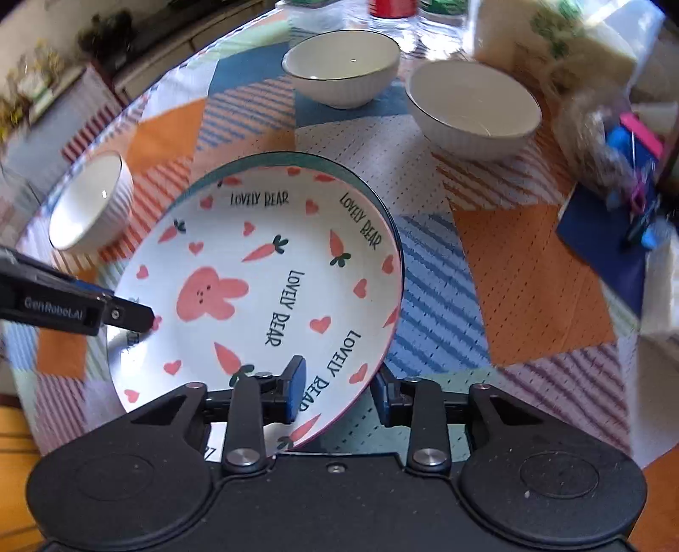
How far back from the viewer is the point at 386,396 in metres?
0.10

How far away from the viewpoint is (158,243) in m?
0.22

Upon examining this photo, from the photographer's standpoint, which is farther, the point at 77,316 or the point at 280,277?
the point at 280,277

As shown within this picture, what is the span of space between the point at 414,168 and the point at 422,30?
263 mm

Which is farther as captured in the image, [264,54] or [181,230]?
[264,54]

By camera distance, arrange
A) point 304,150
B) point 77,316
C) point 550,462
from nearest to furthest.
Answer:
point 550,462
point 77,316
point 304,150

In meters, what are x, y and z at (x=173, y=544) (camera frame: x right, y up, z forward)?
(-0.025, -0.039, 0.033)

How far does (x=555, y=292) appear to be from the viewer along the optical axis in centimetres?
20.4

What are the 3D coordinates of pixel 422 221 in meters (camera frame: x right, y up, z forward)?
(0.070, 0.058, 0.241)

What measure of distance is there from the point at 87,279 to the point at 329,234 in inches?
11.67

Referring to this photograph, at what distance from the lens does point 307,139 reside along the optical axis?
11.43 inches

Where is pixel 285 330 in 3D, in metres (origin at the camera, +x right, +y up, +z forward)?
(-0.028, -0.020, 0.178)

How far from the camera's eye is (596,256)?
0.673ft

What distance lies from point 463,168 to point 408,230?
0.09 m

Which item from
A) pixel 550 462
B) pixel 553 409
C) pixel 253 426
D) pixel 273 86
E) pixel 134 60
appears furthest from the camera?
pixel 134 60

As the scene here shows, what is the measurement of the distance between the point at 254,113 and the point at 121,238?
0.21 metres

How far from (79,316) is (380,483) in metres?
0.15

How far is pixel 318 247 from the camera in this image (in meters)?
0.19

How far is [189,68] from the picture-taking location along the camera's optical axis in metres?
0.41

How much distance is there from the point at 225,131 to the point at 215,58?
0.791 ft

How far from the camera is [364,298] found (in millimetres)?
161

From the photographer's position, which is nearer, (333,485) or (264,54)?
(333,485)

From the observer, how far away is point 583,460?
0.04m
